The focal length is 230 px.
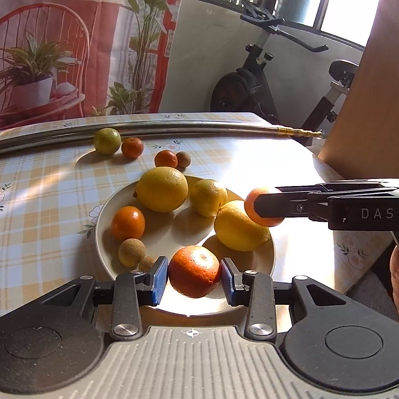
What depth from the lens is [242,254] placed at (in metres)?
0.251

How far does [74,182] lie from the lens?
0.296m

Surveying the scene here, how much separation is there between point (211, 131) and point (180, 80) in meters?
1.141

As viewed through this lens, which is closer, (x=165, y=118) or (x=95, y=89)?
(x=165, y=118)

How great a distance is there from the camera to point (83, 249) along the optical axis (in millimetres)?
220

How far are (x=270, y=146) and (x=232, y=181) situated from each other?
0.729ft

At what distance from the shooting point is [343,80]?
2.375 feet

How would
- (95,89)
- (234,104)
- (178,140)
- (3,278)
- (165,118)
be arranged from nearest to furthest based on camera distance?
(3,278) < (178,140) < (165,118) < (95,89) < (234,104)

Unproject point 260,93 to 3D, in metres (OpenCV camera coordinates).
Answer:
(0.346, -0.607, 1.177)

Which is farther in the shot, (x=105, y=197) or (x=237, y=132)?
(x=237, y=132)

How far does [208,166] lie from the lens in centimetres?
40.1

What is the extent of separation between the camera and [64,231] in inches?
9.05

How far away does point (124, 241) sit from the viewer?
8.31 inches

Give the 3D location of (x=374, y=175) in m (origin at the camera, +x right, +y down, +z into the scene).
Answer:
(0.466, -0.069, 0.481)

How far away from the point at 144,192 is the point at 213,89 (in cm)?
147.5

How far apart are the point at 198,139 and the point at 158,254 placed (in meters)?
0.306

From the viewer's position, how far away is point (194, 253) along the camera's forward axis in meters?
0.138

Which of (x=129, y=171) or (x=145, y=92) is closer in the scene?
(x=129, y=171)

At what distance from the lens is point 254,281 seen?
0.097 m

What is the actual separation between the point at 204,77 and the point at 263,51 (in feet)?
1.587

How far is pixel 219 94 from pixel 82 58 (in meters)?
1.036

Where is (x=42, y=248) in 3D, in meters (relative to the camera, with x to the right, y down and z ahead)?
(-0.171, 0.052, 0.204)

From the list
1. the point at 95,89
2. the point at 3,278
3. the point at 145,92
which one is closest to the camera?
the point at 3,278
